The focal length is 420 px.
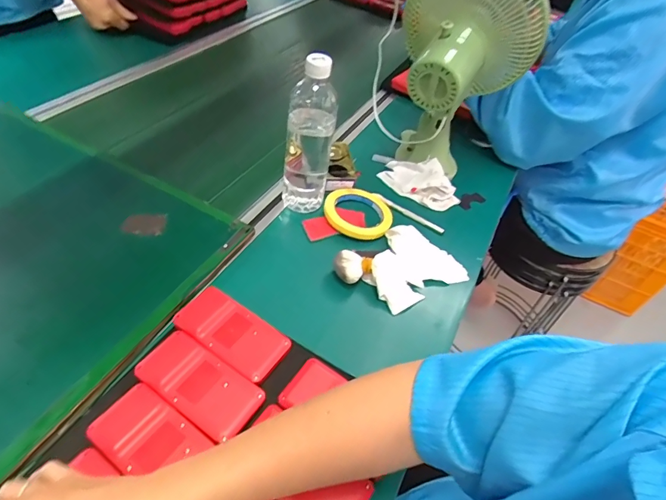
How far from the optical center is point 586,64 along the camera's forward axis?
2.348 feet

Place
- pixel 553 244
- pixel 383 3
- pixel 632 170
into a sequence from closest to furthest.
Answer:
pixel 632 170, pixel 553 244, pixel 383 3

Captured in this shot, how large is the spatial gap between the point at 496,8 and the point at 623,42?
0.954 ft

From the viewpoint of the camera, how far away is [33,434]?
373mm

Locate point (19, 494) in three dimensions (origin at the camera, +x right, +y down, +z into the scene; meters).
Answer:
(-0.219, 0.171, 0.291)

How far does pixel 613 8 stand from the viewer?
2.555 ft

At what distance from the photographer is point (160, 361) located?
418 mm

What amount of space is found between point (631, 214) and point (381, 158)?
57.0 centimetres

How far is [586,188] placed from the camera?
2.795ft

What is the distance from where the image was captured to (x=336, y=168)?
2.205 feet

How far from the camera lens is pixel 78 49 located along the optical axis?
3.410 ft

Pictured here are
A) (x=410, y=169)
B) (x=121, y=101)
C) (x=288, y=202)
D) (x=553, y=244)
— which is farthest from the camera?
(x=121, y=101)

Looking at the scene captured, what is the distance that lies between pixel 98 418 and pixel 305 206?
1.237 ft

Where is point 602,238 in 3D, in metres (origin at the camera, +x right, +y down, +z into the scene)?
(0.586, -0.025, 0.905)

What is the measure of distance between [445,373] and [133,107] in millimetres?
1207

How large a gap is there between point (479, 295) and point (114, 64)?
1268 millimetres

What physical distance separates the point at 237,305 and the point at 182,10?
82.2 cm

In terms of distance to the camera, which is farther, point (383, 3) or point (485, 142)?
point (383, 3)

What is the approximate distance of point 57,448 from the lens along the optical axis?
0.362 metres

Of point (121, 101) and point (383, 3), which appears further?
point (383, 3)

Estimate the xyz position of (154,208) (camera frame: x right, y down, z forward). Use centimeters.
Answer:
(-25.0, -5.8, 58.3)

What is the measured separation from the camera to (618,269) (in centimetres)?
161.2

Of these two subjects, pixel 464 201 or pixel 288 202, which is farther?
pixel 464 201
